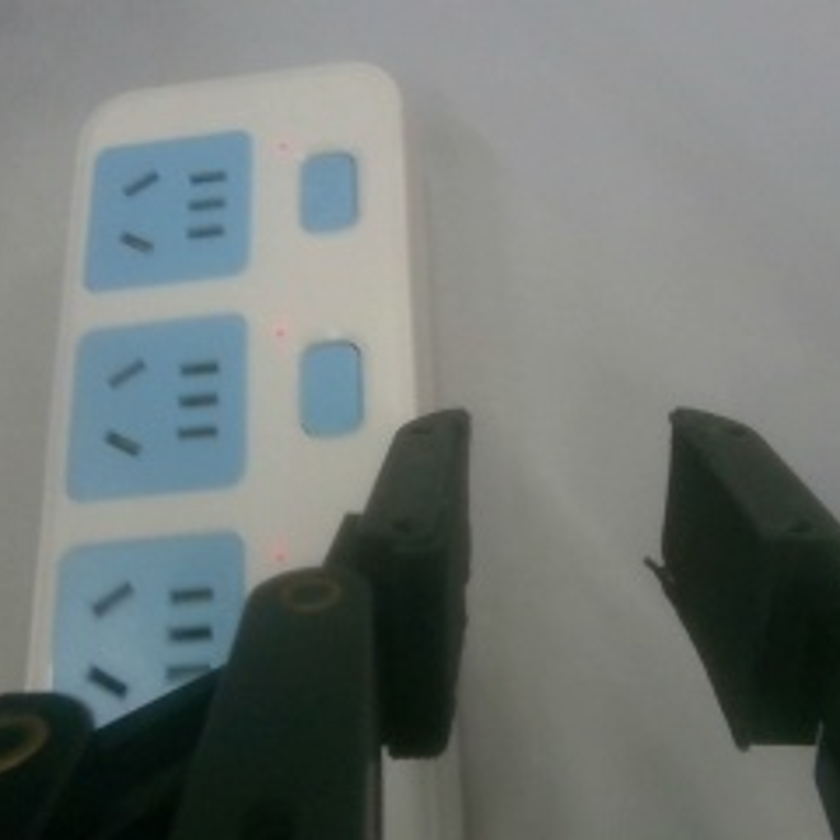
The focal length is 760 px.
Give the true size of the blue switch at (330,386) along its longest axis.
0.02 m.
What does the blue switch at (330,386) measure across?
0.01 m.
Please report the distance between the lens and the blue switch at (330,386).
0.14 m.
